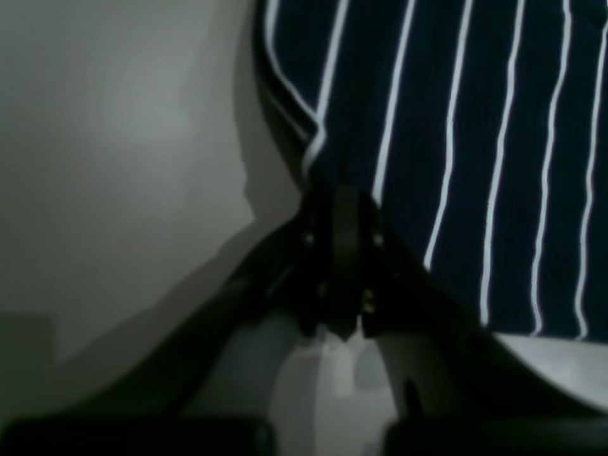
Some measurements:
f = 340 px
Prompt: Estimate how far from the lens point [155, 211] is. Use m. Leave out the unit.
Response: 0.103

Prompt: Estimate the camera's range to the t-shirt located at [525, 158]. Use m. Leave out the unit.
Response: 0.146

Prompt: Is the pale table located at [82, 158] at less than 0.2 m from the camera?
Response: Yes.

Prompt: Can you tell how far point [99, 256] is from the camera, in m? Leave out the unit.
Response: 0.101

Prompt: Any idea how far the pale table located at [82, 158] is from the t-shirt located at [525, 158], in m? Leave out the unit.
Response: 0.167

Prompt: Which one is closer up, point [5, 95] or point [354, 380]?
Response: point [5, 95]

